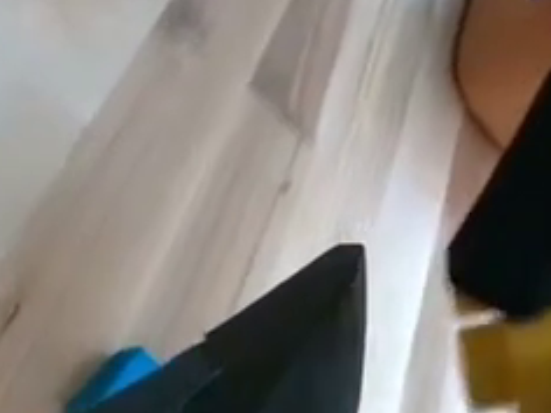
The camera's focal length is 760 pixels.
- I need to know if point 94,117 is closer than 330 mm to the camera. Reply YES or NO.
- YES.
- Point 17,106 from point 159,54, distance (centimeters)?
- My estimate is 5.8 cm.
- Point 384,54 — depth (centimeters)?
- It's 38.4 cm away.
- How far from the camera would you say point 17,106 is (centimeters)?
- Approximately 23.7 cm.
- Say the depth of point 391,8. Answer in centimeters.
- 39.8 cm from the camera.
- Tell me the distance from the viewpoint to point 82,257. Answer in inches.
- 9.5 in.
